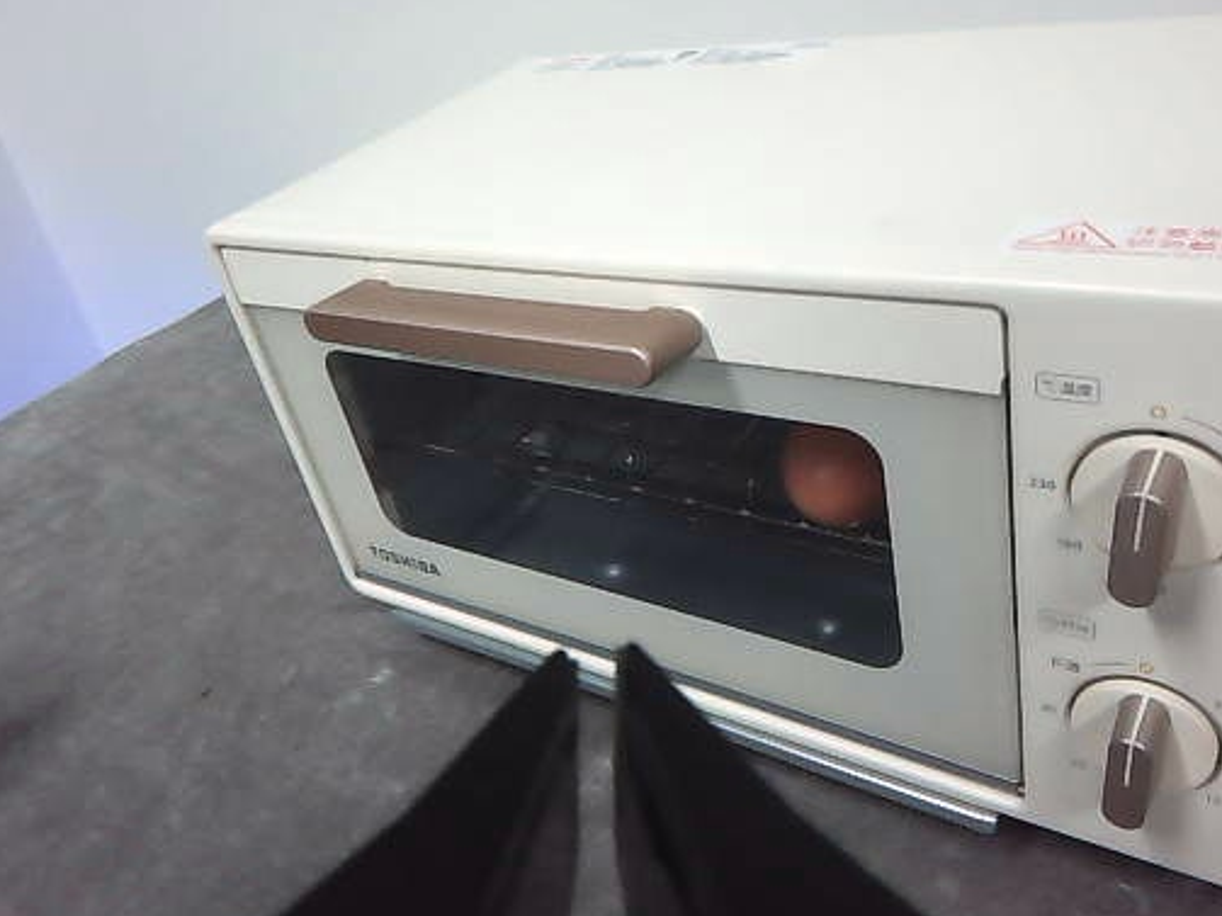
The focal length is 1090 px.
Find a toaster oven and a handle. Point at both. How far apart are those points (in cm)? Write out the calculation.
Toaster oven: pixel (887, 377), depth ≈ 27.4 cm
Handle: pixel (611, 346), depth ≈ 28.9 cm
Gap in the image plane ≈ 7.0 cm
Depth gap = 28.9 - 27.4 = 1.5 cm
Total distance = √(gap in the image plane² + depth gap²) = √(7.0² + 1.5²) = 7.2 cm
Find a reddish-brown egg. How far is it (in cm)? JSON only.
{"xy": [832, 470], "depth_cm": 31.8}
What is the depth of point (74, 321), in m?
1.240
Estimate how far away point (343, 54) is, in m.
0.884
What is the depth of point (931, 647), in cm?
31.8
